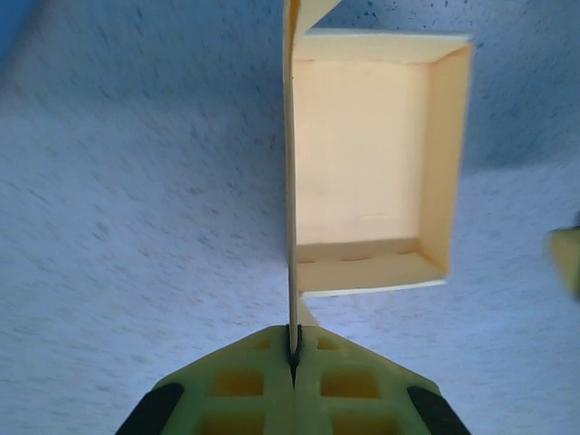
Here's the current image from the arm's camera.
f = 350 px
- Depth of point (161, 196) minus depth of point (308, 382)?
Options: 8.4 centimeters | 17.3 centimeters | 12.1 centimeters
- 17.3 centimeters
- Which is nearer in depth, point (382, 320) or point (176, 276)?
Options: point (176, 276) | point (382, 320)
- point (176, 276)
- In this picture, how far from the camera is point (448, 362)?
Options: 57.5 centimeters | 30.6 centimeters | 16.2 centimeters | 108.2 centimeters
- 30.6 centimeters
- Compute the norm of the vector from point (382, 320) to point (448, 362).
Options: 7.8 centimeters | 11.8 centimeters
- 7.8 centimeters
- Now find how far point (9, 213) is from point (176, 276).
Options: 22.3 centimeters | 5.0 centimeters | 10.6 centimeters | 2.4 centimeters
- 10.6 centimeters
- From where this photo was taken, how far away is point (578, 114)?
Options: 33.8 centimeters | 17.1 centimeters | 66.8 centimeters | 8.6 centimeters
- 33.8 centimeters
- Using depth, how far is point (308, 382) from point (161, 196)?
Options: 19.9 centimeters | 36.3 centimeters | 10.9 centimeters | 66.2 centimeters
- 19.9 centimeters
